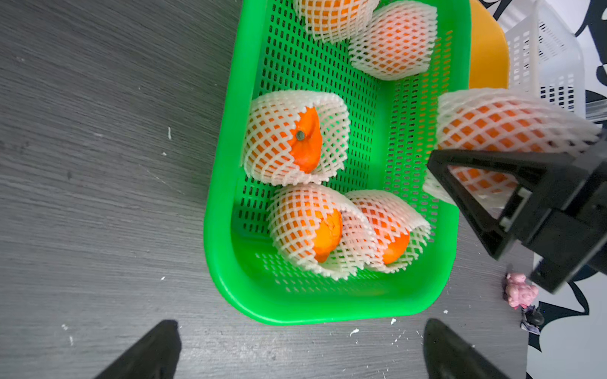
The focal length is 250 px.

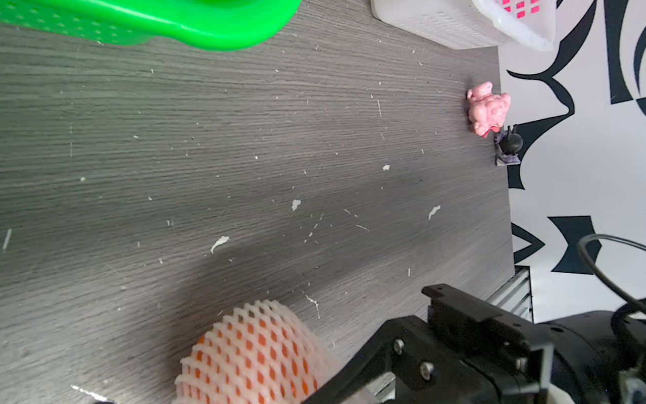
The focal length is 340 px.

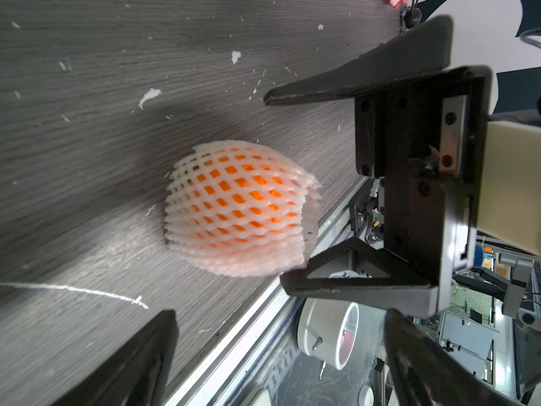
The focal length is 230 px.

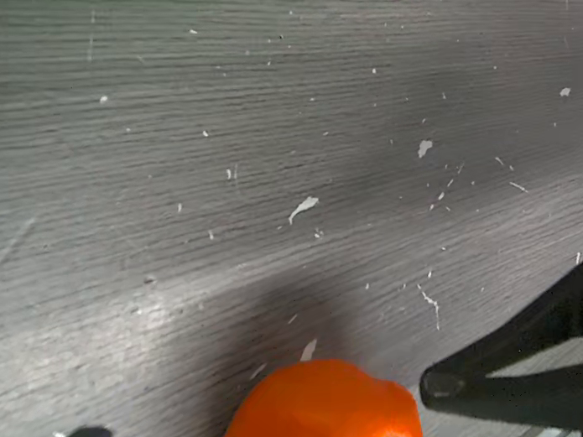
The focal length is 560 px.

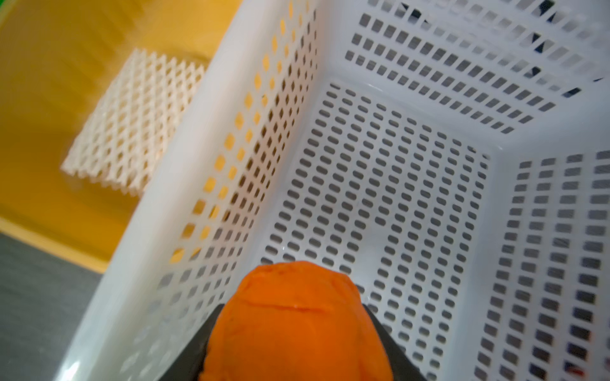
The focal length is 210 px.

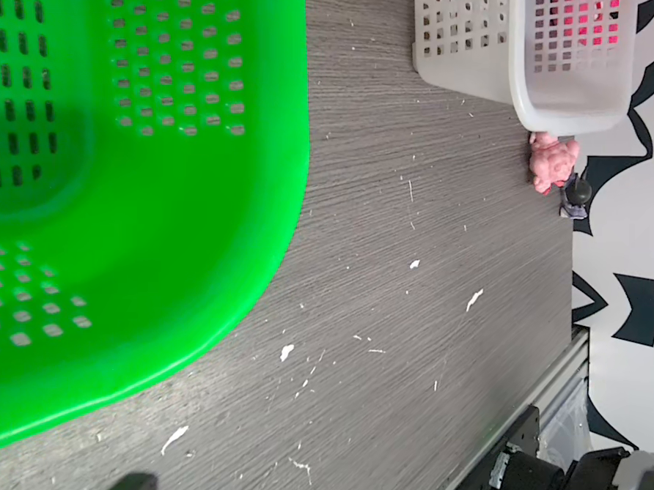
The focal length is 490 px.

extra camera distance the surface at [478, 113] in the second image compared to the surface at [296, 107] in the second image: 0.239 metres
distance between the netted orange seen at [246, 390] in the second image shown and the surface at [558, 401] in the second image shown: 0.131 metres
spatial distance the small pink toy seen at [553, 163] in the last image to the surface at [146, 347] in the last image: 0.482 metres
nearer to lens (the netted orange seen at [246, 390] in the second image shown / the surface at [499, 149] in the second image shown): the netted orange seen at [246, 390] in the second image shown
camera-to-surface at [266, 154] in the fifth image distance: 0.141 metres
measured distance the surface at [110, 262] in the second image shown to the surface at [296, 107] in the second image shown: 0.178 metres
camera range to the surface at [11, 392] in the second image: 0.130 metres
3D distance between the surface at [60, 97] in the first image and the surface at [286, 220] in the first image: 0.191 metres
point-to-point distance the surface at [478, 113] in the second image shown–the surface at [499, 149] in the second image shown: 0.124 metres
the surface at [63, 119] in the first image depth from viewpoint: 0.181 metres
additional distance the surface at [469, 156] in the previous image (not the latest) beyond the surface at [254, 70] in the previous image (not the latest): 0.109 metres
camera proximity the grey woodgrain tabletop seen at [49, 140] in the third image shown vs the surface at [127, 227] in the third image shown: the grey woodgrain tabletop seen at [49, 140] in the third image shown
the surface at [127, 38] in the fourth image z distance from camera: 0.183 metres
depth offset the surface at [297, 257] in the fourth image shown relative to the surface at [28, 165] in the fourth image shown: 0.062 metres
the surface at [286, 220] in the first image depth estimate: 0.218 metres
